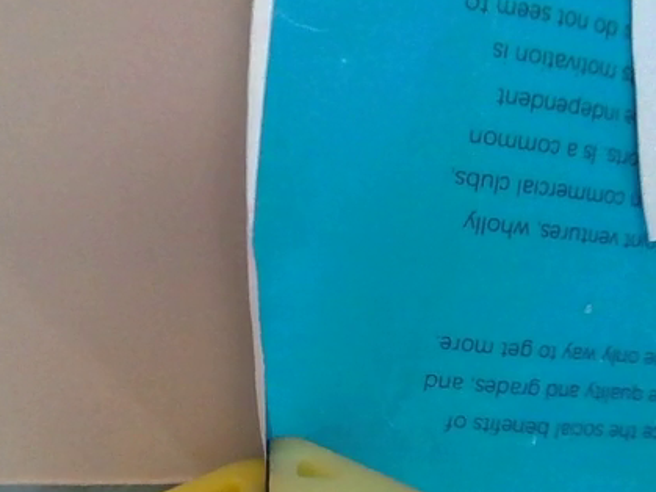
Estimate the distance from the camera to the spot at (431, 423).
A: 4.2 in
B: 2.4 in
A: 4.2 in
Say the depth of the folder @ (3, 184).
A: 3.5 in
B: 2.3 in
A: 3.5 in
Can you tell how far the teal sheet @ (440, 217) is from the camera?
A: 8.4 in
B: 4.1 in
C: 2.0 in
B: 4.1 in
Could you work out the distance between the spot at (191, 72) and the teal sheet @ (440, 217)?
A: 1.8 in
B: 3.8 in
C: 7.8 in
D: 16.3 in
A: 1.8 in
what depth is the spot at (620, 395) at
A: 3.0 in
B: 4.5 in
B: 4.5 in
Calculate the distance from the folder @ (3, 184) to the spot at (293, 304).
A: 1.9 in
B: 3.3 in
C: 5.7 in
A: 1.9 in
How far from the camera would you say the spot at (293, 304) is?
A: 3.9 in
B: 8.8 in
C: 5.8 in
A: 3.9 in
